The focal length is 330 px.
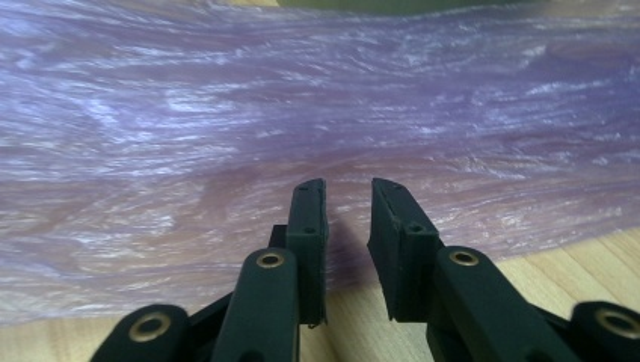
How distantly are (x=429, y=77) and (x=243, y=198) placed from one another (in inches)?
4.42

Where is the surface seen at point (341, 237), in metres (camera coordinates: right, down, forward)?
(0.007, 0.017, 0.101)

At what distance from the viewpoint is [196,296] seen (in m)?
0.095

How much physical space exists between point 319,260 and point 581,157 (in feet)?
0.476

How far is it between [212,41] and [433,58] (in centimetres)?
11.6

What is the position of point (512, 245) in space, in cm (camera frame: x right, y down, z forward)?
(7.1, 2.4, 12.1)

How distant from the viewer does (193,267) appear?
10.8 cm

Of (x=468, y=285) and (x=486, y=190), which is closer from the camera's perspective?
(x=468, y=285)

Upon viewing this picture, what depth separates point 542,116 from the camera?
6.26 inches

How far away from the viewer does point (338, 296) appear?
3.95 inches

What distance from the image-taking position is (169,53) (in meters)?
0.159

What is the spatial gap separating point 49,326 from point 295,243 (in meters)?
0.085

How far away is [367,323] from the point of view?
10.3 cm

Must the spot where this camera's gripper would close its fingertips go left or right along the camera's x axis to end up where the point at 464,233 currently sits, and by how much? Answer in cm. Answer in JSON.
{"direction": "right", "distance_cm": 4.5}

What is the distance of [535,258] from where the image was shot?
0.387 ft

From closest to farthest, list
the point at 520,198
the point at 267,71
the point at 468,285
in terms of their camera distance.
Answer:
the point at 468,285, the point at 520,198, the point at 267,71

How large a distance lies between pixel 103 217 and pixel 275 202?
0.197 feet

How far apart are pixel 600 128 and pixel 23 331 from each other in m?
0.241

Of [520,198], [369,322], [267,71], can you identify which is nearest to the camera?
[369,322]

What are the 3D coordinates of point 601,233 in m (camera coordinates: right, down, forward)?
(0.109, 0.020, 0.126)

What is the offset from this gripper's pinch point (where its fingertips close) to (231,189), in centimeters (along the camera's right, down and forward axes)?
(-4.2, -0.3, 1.2)

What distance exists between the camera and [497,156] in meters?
0.144

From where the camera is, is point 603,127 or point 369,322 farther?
point 603,127

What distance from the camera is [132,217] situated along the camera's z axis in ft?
0.379

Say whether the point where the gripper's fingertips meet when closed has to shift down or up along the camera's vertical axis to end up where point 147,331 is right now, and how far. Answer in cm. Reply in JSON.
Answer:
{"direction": "down", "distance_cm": 1.8}

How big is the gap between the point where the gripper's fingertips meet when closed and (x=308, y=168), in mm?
27

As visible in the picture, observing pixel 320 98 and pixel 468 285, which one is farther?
pixel 320 98
